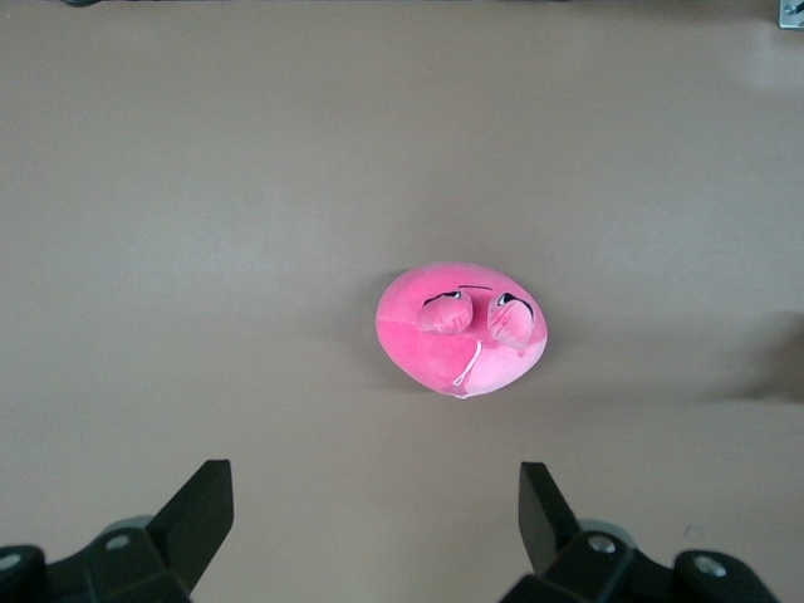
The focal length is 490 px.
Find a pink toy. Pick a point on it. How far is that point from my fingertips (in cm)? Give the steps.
Where the fingertips would meet: at (375, 491), depth ≈ 16.4 cm
Pink toy: at (459, 325), depth ≈ 44.1 cm
Ahead = object depth - fingertip depth = 44.1 - 16.4 = 27.7 cm
Right of the fingertips ≈ 5.8 cm
Down from the fingertips ≈ -4.5 cm
Distance = sqrt(ahead^2 + right^2 + down^2) = sqrt(27.7^2 + 5.8^2 + (-4.5)^2) = 28.7 cm
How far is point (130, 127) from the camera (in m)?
0.624
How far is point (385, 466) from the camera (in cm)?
64.1
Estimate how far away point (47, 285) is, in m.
0.635
